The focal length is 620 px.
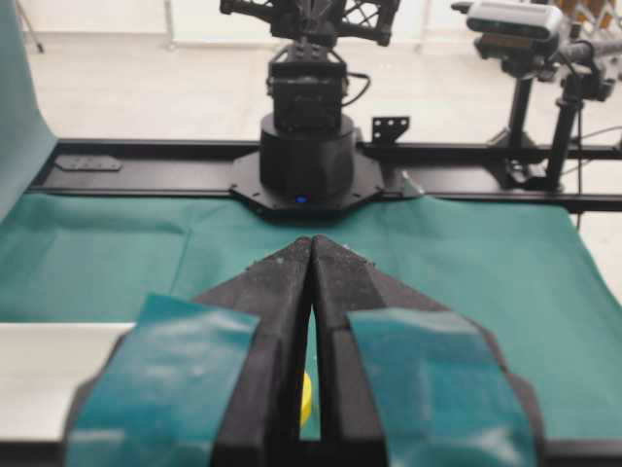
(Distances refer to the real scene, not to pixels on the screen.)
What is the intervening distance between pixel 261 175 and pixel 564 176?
18.62 inches

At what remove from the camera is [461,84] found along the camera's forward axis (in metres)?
3.655

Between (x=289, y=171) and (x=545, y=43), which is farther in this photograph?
(x=289, y=171)

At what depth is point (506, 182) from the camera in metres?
0.888

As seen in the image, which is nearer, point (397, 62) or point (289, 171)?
point (289, 171)

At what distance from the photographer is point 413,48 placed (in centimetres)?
443.0

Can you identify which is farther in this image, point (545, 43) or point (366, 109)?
point (366, 109)

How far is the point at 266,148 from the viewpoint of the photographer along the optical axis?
2.635 feet

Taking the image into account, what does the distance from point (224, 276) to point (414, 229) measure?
248 millimetres

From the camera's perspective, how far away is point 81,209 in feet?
2.598

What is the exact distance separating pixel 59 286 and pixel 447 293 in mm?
409

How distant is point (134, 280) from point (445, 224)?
37.7cm

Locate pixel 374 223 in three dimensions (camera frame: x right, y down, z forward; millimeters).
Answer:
(92, -8, 769)

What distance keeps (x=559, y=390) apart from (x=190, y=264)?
0.395 m

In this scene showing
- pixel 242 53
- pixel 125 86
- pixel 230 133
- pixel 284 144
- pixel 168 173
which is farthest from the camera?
pixel 242 53

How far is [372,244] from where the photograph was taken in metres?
0.723

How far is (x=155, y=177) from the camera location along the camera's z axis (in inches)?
35.48

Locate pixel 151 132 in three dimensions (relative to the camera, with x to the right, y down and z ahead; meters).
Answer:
(-0.726, -0.469, 3.000)

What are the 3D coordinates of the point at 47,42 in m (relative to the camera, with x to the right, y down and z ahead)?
(-1.866, -1.376, 4.531)

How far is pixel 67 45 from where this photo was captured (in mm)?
4478

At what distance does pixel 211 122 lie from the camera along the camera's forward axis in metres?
3.131

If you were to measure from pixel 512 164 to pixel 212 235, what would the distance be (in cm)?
47.8

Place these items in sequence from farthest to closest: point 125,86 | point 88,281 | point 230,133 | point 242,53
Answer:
point 242,53 > point 125,86 > point 230,133 > point 88,281
